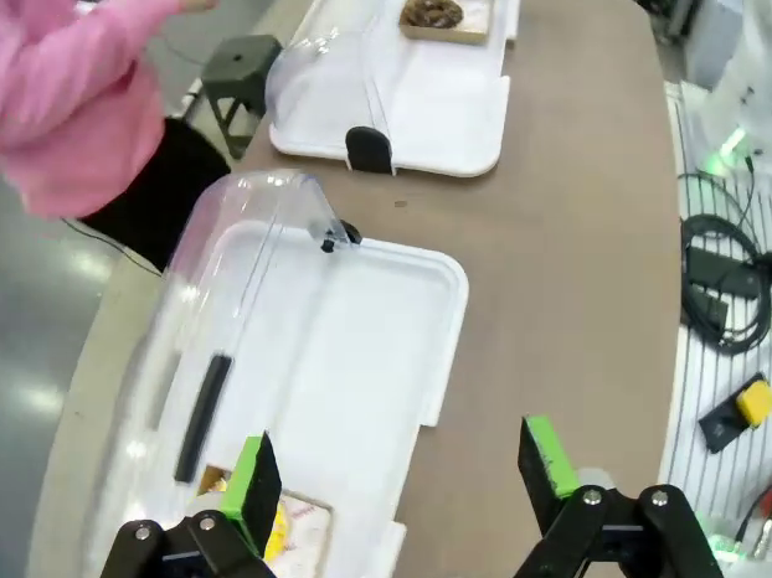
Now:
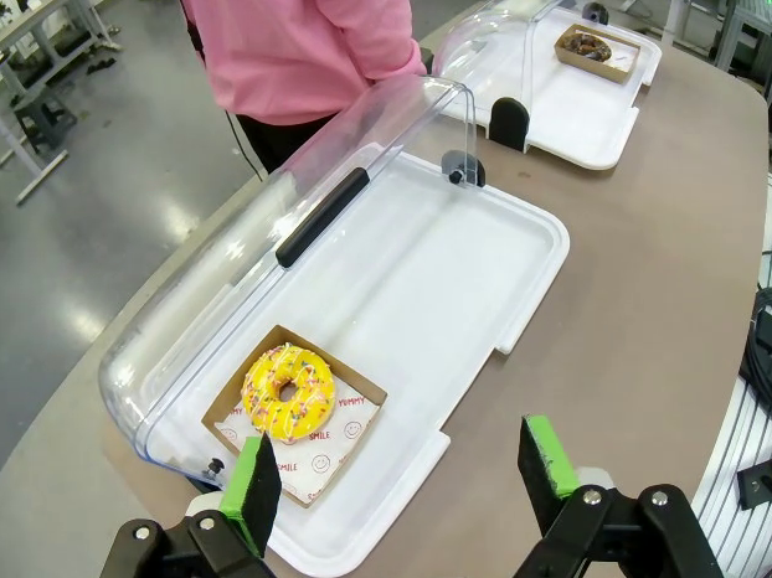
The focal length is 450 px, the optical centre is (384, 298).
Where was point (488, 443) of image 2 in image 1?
[442, 511]
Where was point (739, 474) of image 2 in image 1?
[700, 422]
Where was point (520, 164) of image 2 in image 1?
[393, 190]
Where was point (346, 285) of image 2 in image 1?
[258, 396]
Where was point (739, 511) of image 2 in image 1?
[708, 456]
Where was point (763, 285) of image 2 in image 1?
[685, 217]
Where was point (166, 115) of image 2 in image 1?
hidden
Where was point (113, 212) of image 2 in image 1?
[24, 301]
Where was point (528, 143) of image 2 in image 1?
[395, 166]
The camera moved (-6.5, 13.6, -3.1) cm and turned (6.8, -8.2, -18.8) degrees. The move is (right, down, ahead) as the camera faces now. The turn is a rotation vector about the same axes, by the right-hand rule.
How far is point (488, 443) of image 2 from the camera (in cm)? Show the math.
Same point in image 1: (442, 511)
Lens distortion: too large to triangulate
Depth ≈ 40.5 cm
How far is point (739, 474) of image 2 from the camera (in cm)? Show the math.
Same point in image 1: (700, 422)
Lens distortion: too large to triangulate
Depth ≈ 45.7 cm
